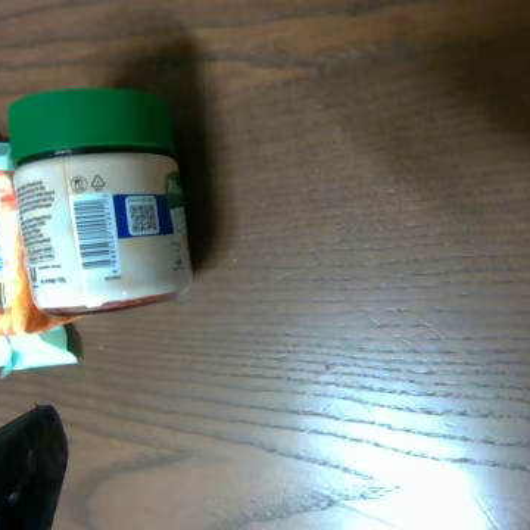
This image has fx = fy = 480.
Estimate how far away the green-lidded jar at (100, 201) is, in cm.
18.1
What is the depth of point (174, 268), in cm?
19.7
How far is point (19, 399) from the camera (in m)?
0.29
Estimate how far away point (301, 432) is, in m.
0.22
